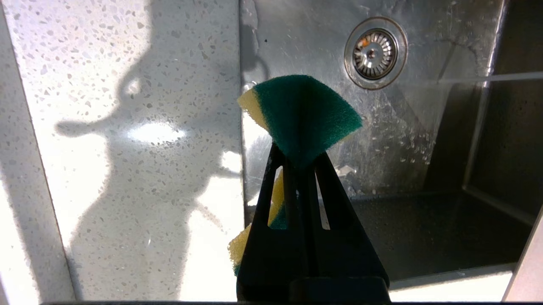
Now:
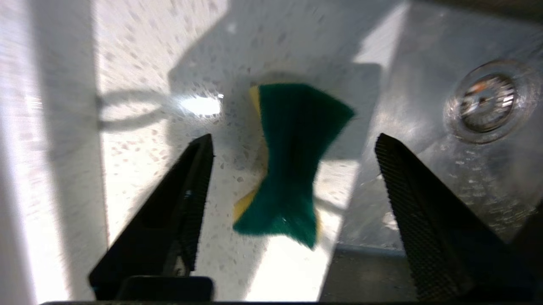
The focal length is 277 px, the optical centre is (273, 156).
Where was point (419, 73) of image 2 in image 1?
[312, 39]
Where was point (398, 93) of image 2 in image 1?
[300, 59]
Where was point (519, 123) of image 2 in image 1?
[403, 66]
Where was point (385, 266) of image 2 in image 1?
hidden
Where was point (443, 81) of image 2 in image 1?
[334, 42]
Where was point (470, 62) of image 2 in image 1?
[350, 23]
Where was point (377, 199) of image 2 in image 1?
hidden
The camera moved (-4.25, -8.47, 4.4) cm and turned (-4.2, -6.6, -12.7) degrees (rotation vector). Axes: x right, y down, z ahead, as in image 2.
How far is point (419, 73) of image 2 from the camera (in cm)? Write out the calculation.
In image 1: (312, 39)
Lens distortion: small
Corrected for the turn = (312, 39) rotated by (4.2, 6.6, 12.7) degrees = (376, 27)
Shift in y = 27 - 73 = -46 px
Pixels from centre = 27 - 156 = -129 px
Depth = (focal length * move down - pixels from centre * move ahead) / shift = (277 * (-8.47) - (-129) * 4.4) / (-46) = (-2346.19 - (-567.6)) / (-46) = -1778.59 / (-46) = 38.7 cm
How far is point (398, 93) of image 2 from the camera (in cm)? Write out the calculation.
In image 1: (300, 59)
Lens distortion: small
Corrected for the turn = (300, 59) rotated by (4.2, 6.6, 12.7) degrees = (358, 46)
Shift in y = 46 - 93 = -47 px
Pixels from centre = 46 - 156 = -110 px
Depth = (focal length * move down - pixels from centre * move ahead) / shift = (277 * (-8.47) - (-110) * 4.4) / (-47) = (-2346.19 - (-484)) / (-47) = -1862.19 / (-47) = 39.6 cm
